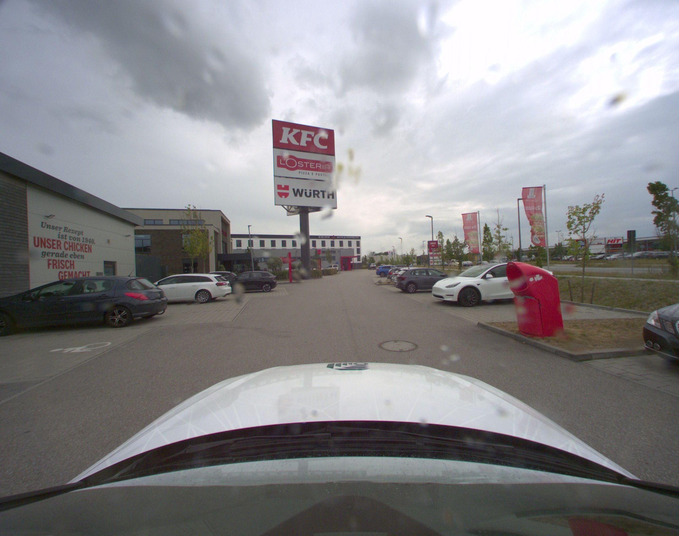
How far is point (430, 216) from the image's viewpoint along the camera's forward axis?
22.8 metres

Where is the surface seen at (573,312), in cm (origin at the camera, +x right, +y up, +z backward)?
(714, -140, -792)

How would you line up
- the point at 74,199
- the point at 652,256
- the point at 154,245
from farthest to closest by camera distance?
1. the point at 652,256
2. the point at 154,245
3. the point at 74,199

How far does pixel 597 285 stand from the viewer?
15.7 metres

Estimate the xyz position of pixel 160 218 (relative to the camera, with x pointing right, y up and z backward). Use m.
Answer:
(-23.23, 5.99, -32.22)

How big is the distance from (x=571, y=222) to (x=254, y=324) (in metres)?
16.3

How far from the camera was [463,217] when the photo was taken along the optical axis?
24.7 meters

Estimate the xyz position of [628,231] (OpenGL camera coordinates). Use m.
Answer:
(20.62, 2.52, -18.43)

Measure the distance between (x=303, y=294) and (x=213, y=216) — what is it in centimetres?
2465

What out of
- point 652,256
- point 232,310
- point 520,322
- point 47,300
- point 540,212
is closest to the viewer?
point 520,322

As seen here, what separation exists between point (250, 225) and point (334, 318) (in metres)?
21.4

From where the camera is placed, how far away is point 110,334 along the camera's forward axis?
249 inches

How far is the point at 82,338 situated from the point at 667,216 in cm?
2939

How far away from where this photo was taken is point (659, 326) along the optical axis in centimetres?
370

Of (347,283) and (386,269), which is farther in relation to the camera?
(386,269)

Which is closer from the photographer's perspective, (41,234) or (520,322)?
(520,322)

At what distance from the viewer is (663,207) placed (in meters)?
16.6

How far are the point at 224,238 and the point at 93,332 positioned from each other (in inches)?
1366

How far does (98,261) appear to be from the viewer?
597 inches

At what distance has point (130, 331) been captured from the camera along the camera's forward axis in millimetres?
6795

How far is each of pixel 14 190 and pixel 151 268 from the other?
40.9 ft

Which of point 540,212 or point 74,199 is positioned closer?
point 74,199

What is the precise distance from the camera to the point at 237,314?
29.3ft
